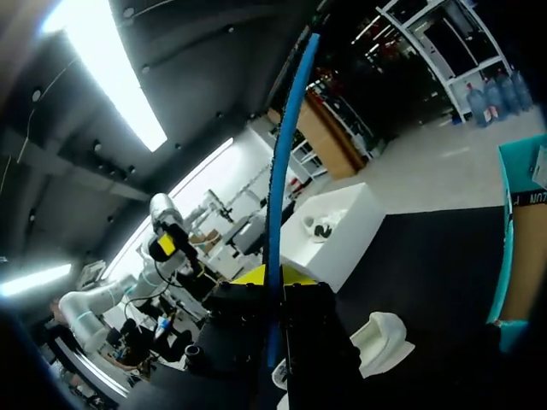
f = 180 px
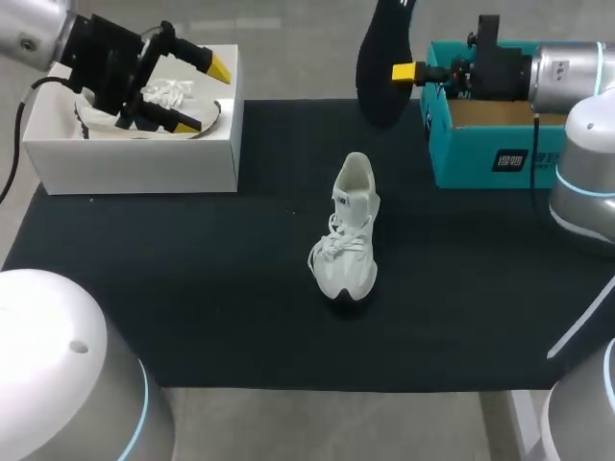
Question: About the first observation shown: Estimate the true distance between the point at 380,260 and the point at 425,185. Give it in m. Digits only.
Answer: 1.64

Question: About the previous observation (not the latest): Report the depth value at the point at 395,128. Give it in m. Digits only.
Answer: 3.04

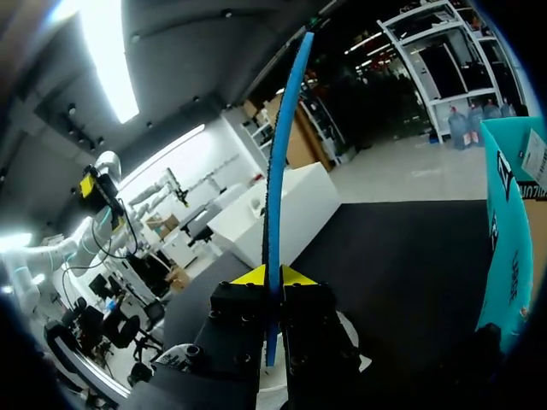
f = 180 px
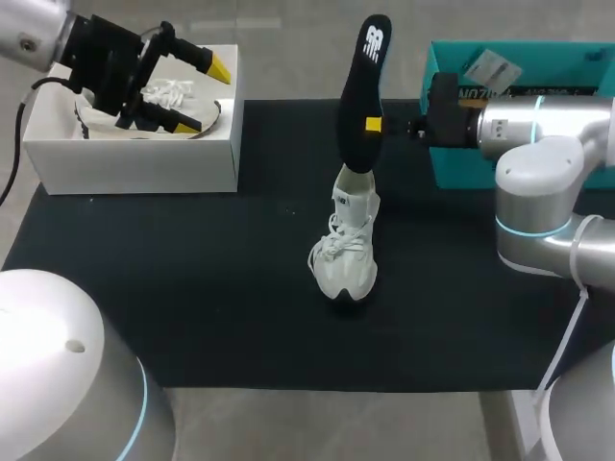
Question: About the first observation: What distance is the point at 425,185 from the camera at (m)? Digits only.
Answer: 1.39

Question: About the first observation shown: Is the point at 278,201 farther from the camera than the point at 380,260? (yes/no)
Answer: no

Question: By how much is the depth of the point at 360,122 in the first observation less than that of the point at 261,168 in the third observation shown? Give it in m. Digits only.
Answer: 2.13

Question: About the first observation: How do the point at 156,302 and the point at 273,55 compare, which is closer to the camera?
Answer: point at 273,55

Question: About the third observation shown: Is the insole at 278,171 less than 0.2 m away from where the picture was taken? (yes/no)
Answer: yes

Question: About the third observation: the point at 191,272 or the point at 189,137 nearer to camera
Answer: point at 191,272

